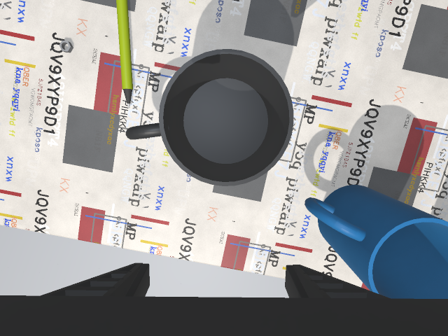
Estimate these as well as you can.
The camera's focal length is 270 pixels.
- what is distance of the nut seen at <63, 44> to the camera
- 26.0 cm
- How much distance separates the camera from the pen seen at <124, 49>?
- 25.3 cm
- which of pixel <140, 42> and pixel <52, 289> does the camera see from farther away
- pixel <52, 289>
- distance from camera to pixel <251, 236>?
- 29.2 cm
